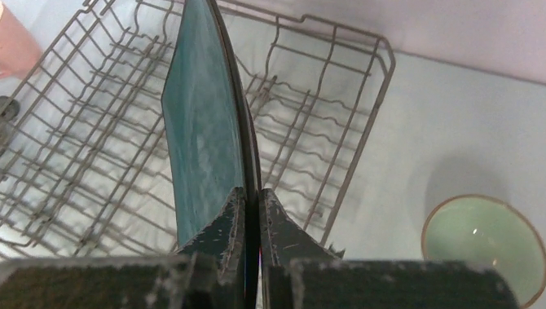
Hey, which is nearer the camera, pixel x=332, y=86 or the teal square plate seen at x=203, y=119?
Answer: The teal square plate seen at x=203, y=119
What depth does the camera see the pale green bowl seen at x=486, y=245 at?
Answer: 0.408 m
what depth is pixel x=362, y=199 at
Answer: 0.460 m
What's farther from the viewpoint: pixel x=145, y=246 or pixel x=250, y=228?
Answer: Pixel x=145, y=246
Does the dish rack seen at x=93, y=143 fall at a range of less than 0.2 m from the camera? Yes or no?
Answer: No
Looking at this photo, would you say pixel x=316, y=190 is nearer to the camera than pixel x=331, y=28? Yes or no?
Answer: Yes
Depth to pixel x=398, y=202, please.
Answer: 0.456 m
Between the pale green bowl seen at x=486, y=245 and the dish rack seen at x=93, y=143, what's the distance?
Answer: 0.533 m
